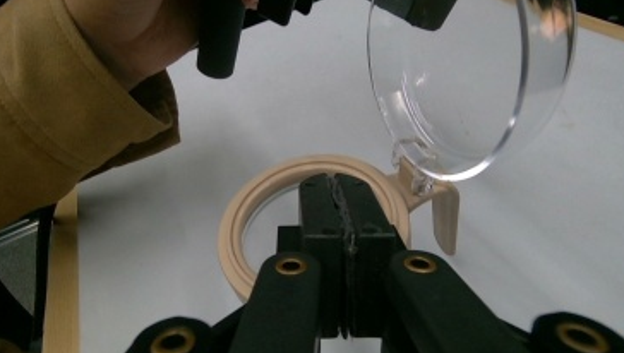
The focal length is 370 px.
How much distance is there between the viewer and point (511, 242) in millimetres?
233

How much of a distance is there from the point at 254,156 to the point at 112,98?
5.30 inches

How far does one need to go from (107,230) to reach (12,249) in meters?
1.167

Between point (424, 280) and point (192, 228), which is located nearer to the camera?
point (424, 280)

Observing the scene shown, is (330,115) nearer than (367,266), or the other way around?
(367,266)

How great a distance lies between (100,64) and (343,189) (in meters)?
0.173

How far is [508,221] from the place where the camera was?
0.242 m

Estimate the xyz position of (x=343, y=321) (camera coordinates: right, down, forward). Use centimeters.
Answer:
(0.7, 3.1, 7.9)

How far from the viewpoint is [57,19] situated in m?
0.190

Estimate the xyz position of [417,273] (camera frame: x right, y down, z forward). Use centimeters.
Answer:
(1.9, 1.7, 6.7)

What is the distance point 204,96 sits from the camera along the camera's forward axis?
40.2 centimetres

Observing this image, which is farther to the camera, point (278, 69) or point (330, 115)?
point (278, 69)

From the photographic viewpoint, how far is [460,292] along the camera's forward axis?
0.062 meters

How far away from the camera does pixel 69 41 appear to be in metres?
0.193

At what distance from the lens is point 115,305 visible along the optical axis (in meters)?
0.244

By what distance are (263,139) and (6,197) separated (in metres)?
0.192

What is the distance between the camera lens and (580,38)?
0.362 m
